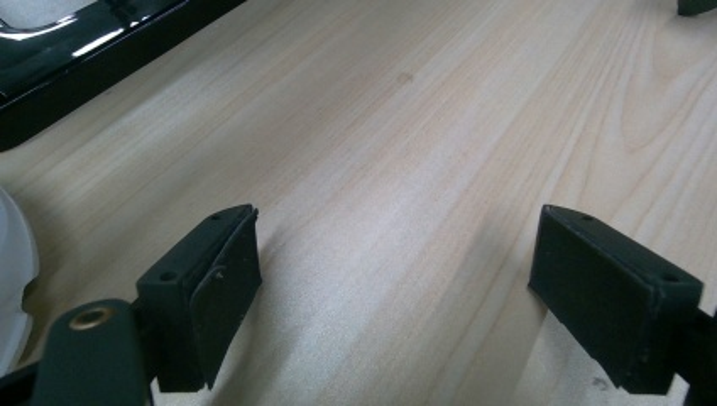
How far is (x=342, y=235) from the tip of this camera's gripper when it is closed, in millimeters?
15

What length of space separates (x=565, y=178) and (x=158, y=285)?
0.391 ft

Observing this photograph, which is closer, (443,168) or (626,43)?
(443,168)

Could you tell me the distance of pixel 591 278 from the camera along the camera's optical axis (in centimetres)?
6.4

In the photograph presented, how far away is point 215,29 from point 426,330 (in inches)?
5.74

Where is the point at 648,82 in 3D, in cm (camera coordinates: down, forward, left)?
(-4.7, 14.2, -11.3)

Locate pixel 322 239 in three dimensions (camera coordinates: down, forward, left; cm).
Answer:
(1.1, 11.0, 1.1)

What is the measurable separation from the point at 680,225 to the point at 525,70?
0.248 feet

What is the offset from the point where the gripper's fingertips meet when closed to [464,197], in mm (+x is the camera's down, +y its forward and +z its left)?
(-9, 3, -24)

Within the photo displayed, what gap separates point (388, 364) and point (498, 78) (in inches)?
4.41

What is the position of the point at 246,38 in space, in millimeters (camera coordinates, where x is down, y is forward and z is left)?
(-69, 153, 47)

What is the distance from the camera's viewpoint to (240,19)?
0.16 meters

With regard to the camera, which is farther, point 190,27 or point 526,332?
point 190,27

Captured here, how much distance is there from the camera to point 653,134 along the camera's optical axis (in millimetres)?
129

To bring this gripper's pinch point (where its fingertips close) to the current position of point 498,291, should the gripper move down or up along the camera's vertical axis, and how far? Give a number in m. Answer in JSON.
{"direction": "down", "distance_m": 0.017}

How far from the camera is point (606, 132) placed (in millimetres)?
129

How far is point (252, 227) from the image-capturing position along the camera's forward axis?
0.09m

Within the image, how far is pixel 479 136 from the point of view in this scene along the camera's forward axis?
12.8cm

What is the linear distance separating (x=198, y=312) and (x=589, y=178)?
0.396 ft

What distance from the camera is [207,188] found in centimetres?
11.8

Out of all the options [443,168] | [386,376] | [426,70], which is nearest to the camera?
[386,376]

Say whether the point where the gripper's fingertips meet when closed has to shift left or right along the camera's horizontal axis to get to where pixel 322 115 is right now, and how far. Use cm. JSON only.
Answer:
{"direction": "left", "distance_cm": 2.3}

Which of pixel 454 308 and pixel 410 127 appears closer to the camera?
pixel 454 308

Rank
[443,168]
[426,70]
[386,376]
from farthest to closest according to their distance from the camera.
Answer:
[426,70] > [443,168] > [386,376]

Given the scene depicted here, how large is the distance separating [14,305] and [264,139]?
79mm

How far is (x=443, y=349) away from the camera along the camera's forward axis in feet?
0.31

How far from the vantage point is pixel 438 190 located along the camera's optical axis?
11.8cm
